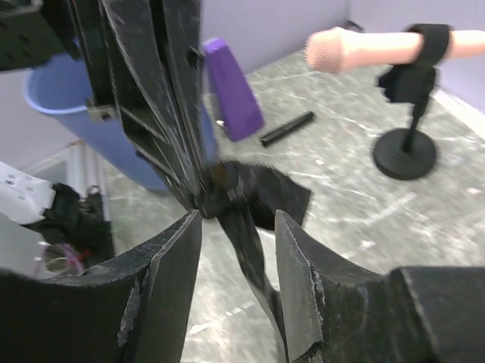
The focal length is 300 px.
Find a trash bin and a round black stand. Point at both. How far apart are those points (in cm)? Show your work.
Trash bin: at (57, 91), depth ≈ 48.6 cm
Round black stand: at (411, 164), depth ≈ 51.6 cm
Offset across the image ≈ 61.1 cm
Depth offset = 51.6 - 48.6 = 3.0 cm
Distance = √(offset across the image² + depth offset²) = √(61.1² + 3.0²) = 61.2 cm
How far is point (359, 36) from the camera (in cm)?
32.8
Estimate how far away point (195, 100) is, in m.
0.17
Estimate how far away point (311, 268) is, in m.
0.08
